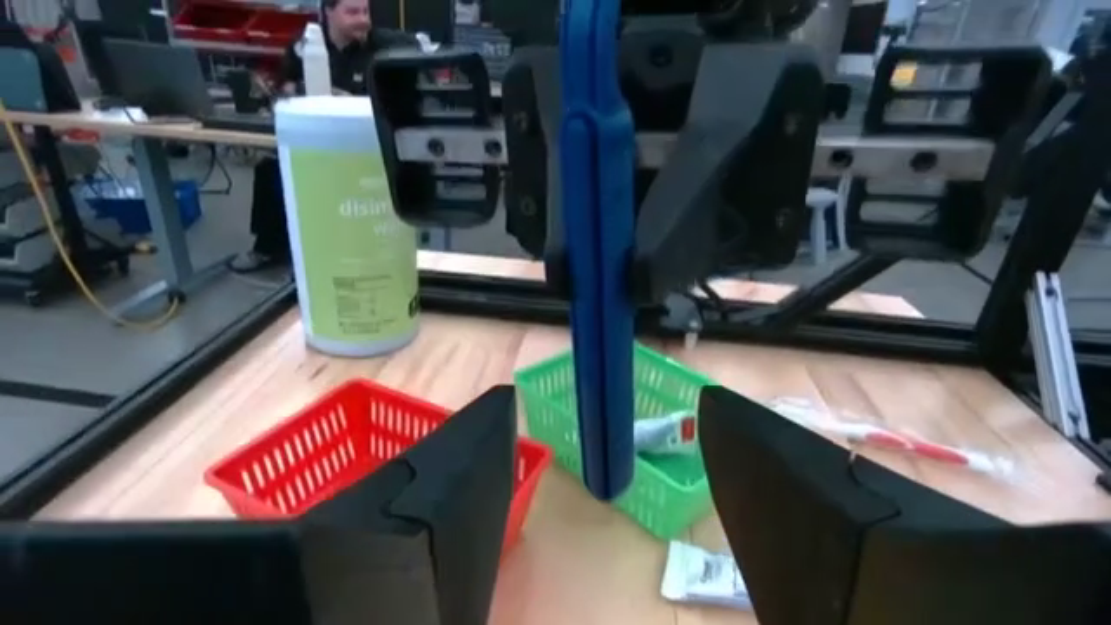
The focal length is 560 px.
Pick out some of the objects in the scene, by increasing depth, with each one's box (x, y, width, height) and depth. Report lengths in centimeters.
- white toothpaste tube: [661, 542, 91, 69], 30.7 cm
- green plastic basket: [516, 344, 197, 196], 32.8 cm
- red plastic basket: [205, 380, 345, 174], 33.5 cm
- white toothpaste tube: [634, 411, 64, 44], 39.5 cm
- disinfectant wipes canister: [276, 95, 142, 263], 46.7 cm
- black laptop: [104, 38, 170, 96], 195.4 cm
- blue storage bin: [82, 181, 119, 53], 263.6 cm

